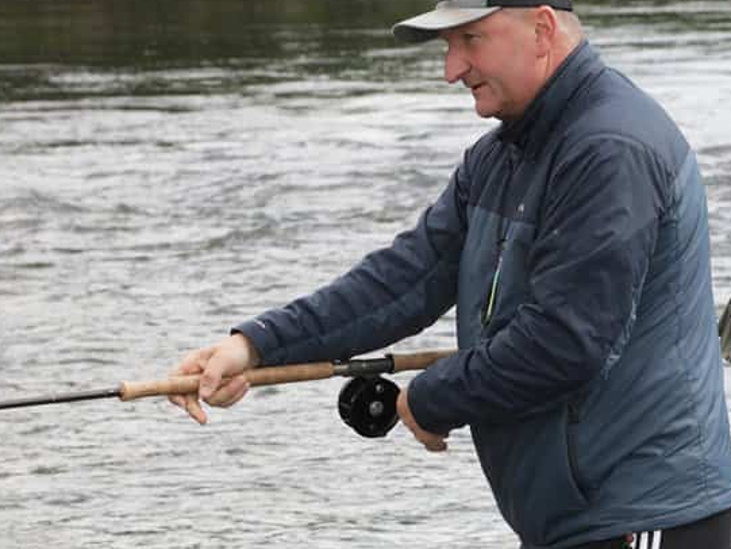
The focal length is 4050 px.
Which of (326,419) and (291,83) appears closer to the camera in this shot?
(326,419)

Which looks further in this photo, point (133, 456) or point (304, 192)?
point (304, 192)

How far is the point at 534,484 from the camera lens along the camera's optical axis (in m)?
6.50

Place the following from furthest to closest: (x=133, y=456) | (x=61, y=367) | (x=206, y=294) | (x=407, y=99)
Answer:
(x=407, y=99) > (x=206, y=294) > (x=61, y=367) > (x=133, y=456)

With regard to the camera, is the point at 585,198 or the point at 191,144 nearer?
the point at 585,198

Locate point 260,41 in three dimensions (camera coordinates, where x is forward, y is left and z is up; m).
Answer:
(59.09, 1.53, 3.39)

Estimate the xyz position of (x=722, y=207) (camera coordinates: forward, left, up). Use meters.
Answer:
(25.82, -2.28, 0.43)

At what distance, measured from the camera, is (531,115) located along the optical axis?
6.55 m

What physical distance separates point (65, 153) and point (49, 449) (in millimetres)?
18052

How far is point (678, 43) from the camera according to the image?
5444cm

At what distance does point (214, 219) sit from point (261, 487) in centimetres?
1218

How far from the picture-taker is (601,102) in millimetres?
6446

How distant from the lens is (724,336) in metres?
7.79

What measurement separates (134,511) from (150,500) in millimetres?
253

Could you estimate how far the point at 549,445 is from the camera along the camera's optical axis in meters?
6.45

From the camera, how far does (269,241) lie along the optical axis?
24182 millimetres

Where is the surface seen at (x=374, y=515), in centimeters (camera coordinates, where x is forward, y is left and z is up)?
(1300, -3, -77)

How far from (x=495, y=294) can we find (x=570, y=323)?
372mm

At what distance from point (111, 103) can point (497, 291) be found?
34.4m

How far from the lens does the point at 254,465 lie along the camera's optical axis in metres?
14.3

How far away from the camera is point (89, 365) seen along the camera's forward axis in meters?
17.5

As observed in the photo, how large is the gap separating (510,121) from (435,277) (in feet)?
2.21

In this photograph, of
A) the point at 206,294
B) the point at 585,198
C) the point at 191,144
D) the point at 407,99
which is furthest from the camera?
the point at 407,99
